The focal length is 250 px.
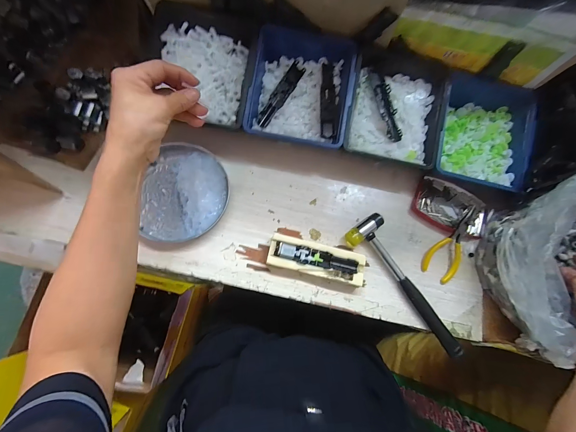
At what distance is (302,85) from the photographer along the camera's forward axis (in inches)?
15.94

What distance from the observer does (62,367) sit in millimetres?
208

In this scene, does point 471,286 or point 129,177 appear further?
point 471,286

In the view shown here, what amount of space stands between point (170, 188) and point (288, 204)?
0.178 metres

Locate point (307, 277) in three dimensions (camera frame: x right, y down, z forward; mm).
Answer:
(29, 91, 375)

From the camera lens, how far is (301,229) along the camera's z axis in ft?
1.277

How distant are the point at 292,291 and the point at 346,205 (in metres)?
0.159

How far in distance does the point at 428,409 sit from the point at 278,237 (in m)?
0.585

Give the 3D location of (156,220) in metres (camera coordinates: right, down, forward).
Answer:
(-0.189, 0.006, 0.365)

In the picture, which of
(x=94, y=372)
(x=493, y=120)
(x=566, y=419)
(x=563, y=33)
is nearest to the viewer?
(x=94, y=372)

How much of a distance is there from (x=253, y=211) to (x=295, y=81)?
0.681 ft

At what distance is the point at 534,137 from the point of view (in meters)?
0.394

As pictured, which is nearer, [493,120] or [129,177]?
[129,177]

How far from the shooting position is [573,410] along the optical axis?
27.2cm

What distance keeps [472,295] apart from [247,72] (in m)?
0.474

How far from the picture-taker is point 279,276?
36.9 centimetres

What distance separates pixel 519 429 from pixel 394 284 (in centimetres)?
30.0

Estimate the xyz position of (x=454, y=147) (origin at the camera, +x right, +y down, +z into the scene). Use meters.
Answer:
(0.275, -0.113, 0.421)

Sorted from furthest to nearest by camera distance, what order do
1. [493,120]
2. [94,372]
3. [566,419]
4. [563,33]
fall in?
[493,120], [563,33], [566,419], [94,372]

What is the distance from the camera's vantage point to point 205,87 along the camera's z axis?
378 millimetres

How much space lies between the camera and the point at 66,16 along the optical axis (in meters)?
0.401

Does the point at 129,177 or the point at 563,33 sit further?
the point at 563,33

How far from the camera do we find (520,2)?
0.994ft
